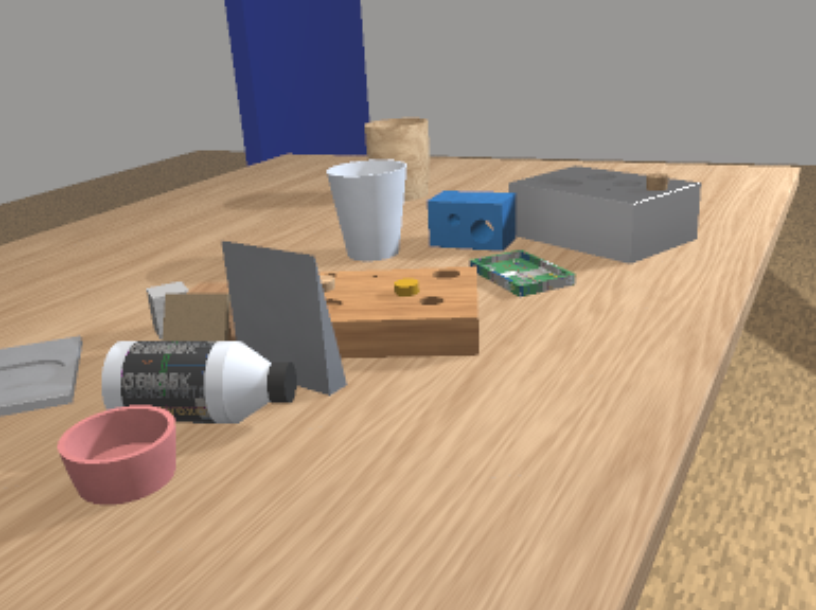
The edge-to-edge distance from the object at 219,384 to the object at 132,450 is 1.4 cm.
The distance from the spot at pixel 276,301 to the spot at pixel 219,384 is 9.4 cm.
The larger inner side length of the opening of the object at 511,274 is 9.6 cm.
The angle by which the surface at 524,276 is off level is 4°.
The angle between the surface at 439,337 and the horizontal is 90°.
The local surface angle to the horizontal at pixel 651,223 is 90°.
